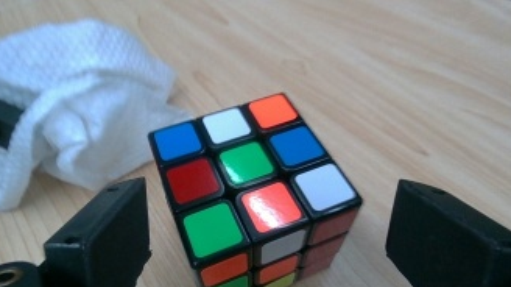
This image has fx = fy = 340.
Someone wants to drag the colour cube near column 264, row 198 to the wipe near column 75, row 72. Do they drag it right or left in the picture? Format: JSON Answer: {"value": "left"}
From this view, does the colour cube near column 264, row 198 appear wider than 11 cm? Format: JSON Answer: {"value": false}
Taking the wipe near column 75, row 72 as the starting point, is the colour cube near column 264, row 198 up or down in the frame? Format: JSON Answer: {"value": "down"}
